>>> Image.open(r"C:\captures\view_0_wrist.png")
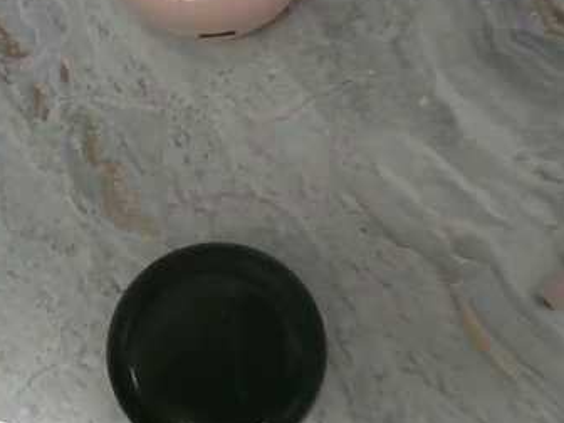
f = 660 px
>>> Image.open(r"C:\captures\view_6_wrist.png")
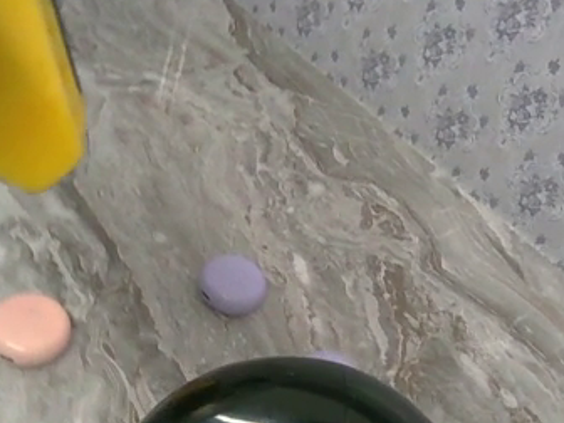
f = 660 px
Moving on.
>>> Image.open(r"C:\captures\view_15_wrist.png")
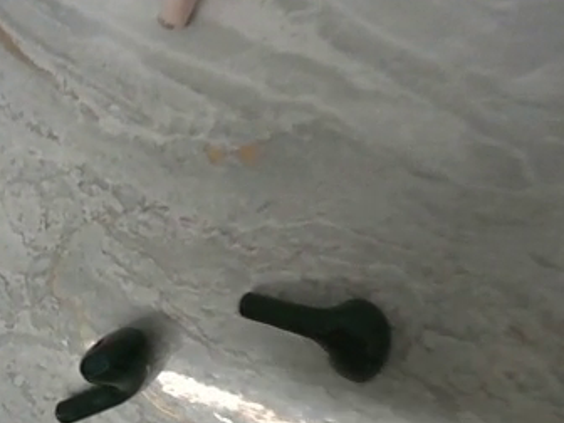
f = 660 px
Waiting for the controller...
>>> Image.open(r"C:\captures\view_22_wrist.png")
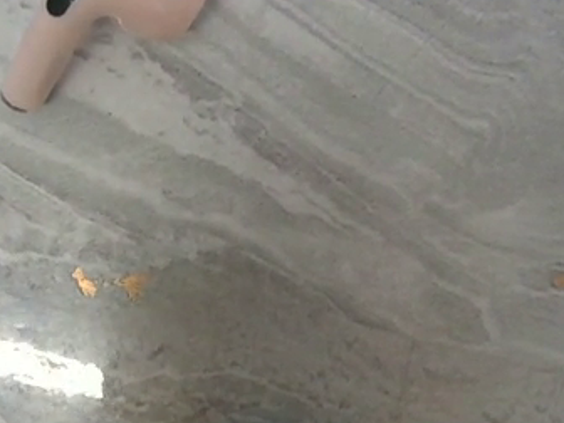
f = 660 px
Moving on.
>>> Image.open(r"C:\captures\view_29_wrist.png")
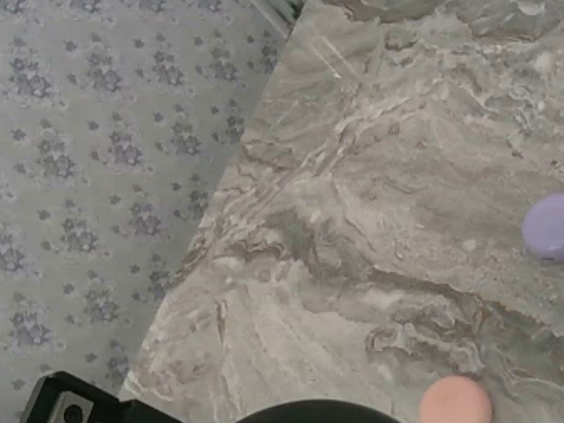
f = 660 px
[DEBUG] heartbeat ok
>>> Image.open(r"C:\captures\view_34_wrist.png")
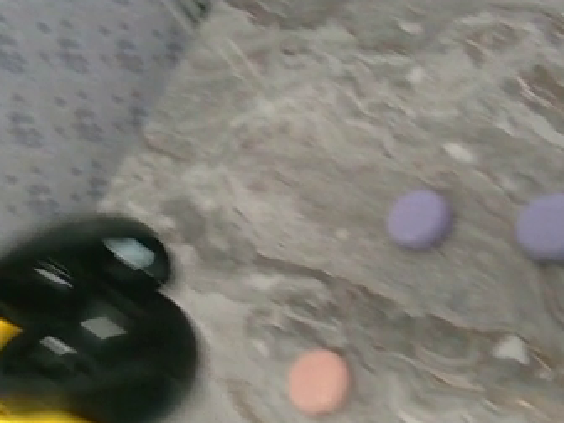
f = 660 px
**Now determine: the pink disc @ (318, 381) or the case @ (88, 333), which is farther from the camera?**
The pink disc.

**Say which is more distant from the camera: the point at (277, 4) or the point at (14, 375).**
The point at (277, 4).

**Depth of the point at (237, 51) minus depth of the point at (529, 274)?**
Around 14.5 inches.

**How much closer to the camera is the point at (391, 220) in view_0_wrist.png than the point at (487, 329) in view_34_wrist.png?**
10.8 inches.

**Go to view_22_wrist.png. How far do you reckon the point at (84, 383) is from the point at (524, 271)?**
Around 2.8 inches.

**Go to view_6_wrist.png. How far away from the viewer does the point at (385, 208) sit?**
Around 24.6 inches.

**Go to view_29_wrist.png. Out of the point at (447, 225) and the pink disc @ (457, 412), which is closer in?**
The pink disc @ (457, 412).

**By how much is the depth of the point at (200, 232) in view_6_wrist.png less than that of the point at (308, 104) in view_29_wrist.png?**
9.0 inches.

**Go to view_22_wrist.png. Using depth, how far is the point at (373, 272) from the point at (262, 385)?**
Around 1.0 inches.

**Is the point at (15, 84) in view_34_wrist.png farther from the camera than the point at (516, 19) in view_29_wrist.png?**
Yes.

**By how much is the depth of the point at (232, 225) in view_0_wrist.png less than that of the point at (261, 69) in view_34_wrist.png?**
23.6 inches.

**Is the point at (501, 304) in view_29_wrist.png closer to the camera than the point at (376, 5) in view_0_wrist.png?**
No.

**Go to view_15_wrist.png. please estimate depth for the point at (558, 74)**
Around 4.8 inches.

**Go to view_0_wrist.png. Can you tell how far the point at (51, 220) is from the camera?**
Around 6.3 inches.

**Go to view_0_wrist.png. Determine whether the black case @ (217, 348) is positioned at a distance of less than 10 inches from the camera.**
Yes.

